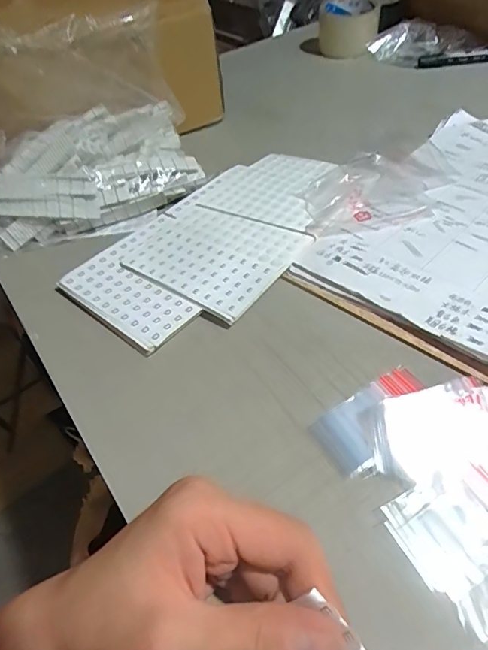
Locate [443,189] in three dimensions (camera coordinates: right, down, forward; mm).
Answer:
(184, -125, 421)

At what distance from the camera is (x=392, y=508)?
24.1 cm

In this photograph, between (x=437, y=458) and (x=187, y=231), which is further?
(x=187, y=231)

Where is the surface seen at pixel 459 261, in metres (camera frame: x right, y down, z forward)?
(0.171, -0.050, 0.360)

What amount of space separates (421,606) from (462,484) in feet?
0.215

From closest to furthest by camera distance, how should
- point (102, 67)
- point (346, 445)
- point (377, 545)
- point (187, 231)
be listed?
point (377, 545), point (346, 445), point (187, 231), point (102, 67)

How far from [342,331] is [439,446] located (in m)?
0.108

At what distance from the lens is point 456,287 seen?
0.338 meters

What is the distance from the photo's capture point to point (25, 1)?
0.430m

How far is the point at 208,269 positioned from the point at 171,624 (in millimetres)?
266

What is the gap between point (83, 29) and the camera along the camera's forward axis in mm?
425

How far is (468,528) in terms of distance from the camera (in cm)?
22.9

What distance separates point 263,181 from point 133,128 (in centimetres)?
14.5

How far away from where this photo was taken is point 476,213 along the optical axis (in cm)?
39.7

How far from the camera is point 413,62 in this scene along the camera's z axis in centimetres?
65.2

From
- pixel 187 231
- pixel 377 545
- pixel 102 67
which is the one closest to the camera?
pixel 377 545

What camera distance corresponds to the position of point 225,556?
0.180 metres

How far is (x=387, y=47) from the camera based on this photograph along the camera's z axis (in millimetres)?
664

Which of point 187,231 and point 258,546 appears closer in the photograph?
point 258,546

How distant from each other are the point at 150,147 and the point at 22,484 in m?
1.009

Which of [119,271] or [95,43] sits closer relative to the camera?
[119,271]

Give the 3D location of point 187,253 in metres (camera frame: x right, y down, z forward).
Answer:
(-0.047, -0.061, 0.395)

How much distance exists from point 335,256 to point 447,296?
0.304ft
